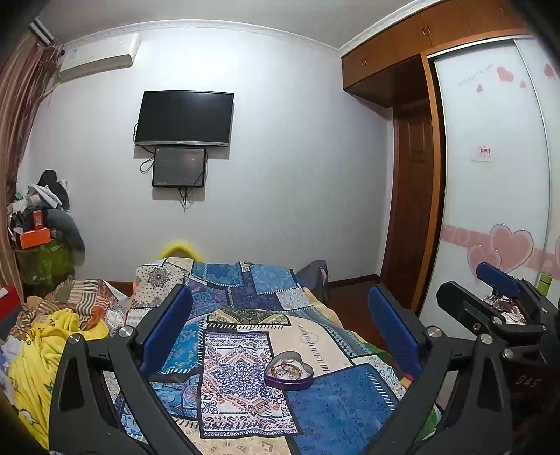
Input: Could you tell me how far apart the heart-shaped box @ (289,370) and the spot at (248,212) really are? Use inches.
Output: About 55.2 in apart.
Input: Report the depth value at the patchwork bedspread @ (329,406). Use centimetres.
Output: 28.9 cm or so.
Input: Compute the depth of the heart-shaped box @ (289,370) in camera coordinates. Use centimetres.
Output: The heart-shaped box @ (289,370) sits about 38.2 cm away.
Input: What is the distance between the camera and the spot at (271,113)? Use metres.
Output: About 1.607 m from the camera.
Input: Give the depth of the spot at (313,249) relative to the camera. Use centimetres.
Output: Somewhere near 197.0 cm.
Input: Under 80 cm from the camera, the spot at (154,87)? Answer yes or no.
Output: no
